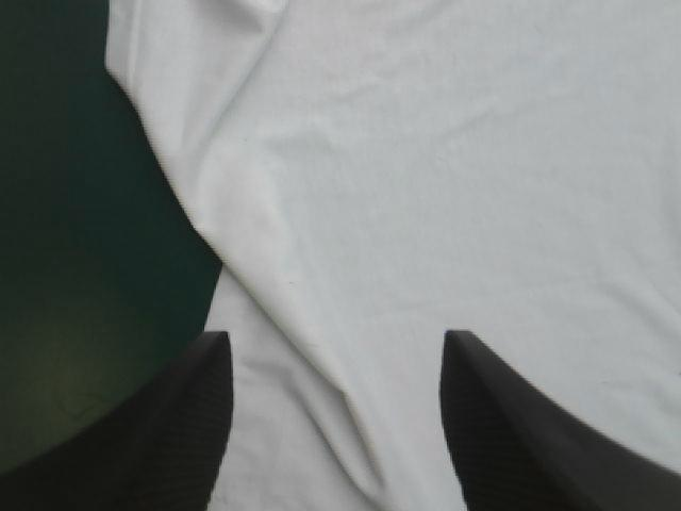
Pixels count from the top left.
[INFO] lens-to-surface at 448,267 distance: 12 inches
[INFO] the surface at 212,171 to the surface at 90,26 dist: 4 inches
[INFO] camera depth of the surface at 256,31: 12 inches
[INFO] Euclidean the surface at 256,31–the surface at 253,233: 4 inches
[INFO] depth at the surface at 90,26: 11 inches
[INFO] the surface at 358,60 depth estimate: 12 inches
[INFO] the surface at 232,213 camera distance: 12 inches
